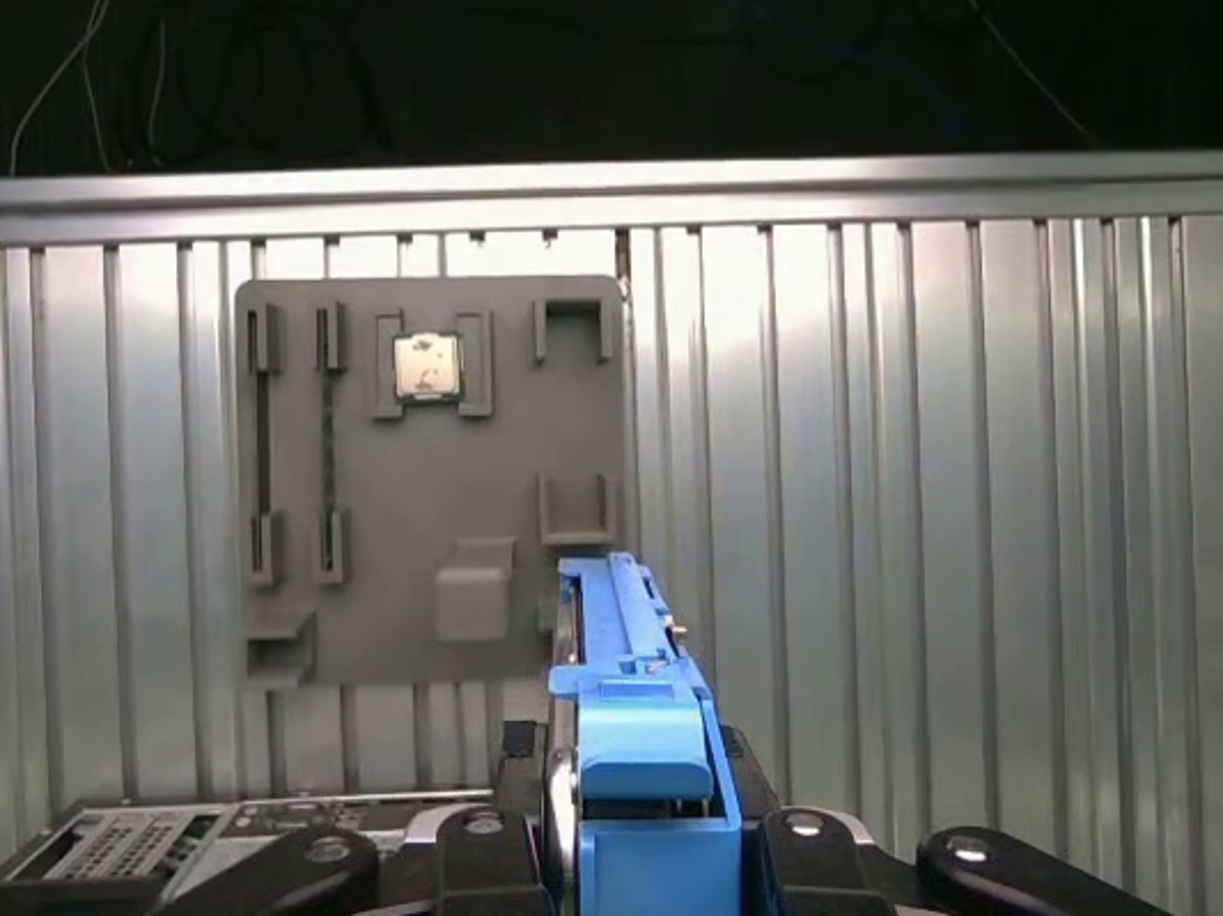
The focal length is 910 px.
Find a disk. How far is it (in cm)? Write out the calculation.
Pixel: (620, 694)
Edge pixels: (549, 746), (723, 746)
Size in pixels = 723 - 549 = 174 px
True size ~ 2.5 cm
Depth = focal length * true size / size in pixels = 910 * 2.5 / 174 = 13.1 cm
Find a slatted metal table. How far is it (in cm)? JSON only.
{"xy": [946, 526], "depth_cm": 50.4}
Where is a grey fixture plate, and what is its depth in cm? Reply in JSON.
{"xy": [432, 483], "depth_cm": 48.5}
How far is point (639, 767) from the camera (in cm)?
11.3
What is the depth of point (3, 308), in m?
0.485
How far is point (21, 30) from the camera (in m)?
1.289
